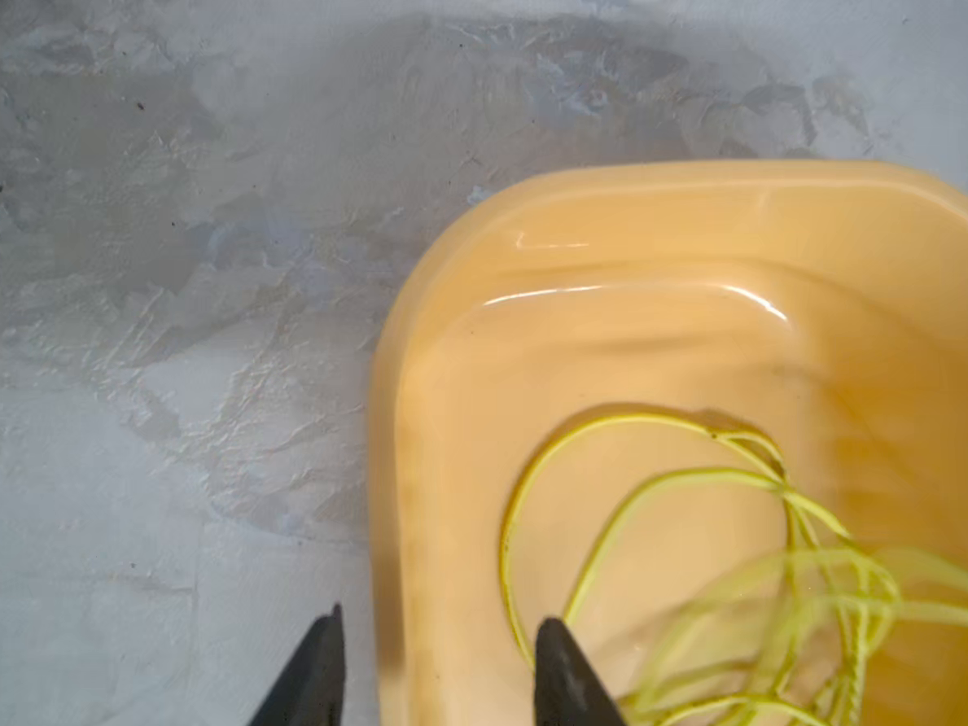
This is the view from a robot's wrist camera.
1. how much sideways and how much vertical for the gripper to target the yellow plastic tub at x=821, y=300
(in cm) Round it.
12 centimetres right, 2 centimetres up
2. how much further forward from the gripper tips to the yellow plastic tub
(in cm) Round it.
9 centimetres
